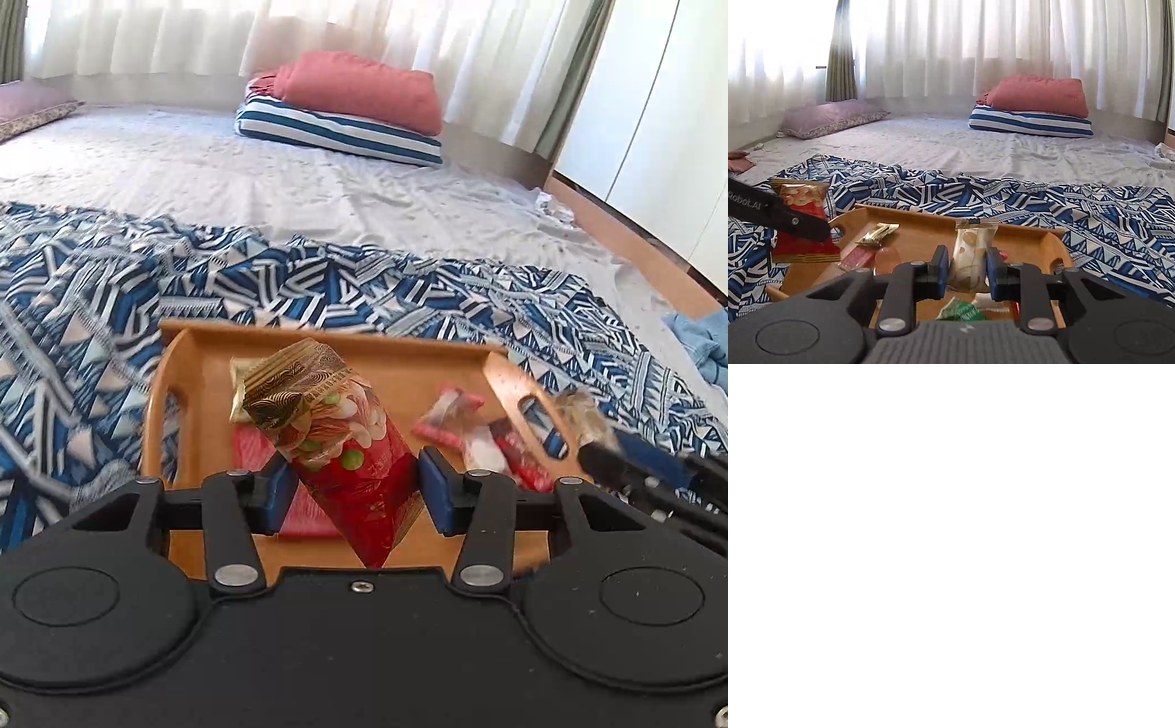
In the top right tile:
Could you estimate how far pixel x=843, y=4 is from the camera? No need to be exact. 143 cm
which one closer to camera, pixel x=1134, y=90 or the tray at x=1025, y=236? The tray at x=1025, y=236
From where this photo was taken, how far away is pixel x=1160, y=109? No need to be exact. 124 cm
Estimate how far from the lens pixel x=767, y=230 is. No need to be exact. 39 cm
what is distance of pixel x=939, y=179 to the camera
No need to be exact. 60 cm
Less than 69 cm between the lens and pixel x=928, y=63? No
